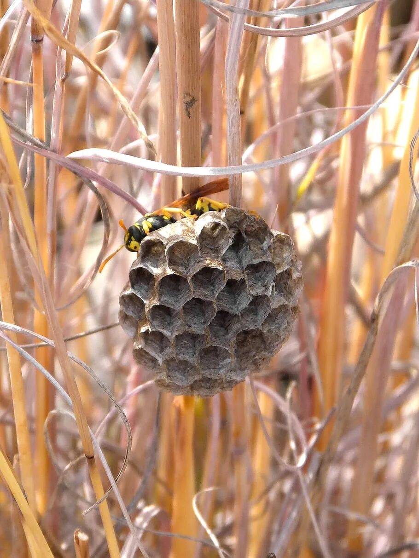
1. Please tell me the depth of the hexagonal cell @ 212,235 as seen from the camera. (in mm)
about 128 mm
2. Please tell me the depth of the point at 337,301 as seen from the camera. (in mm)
about 181 mm
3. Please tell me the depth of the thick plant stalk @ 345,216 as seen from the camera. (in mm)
about 173 mm
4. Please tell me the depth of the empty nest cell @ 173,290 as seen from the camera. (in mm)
about 130 mm
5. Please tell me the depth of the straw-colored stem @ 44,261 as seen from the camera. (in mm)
about 155 mm
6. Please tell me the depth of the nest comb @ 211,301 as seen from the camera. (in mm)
about 129 mm
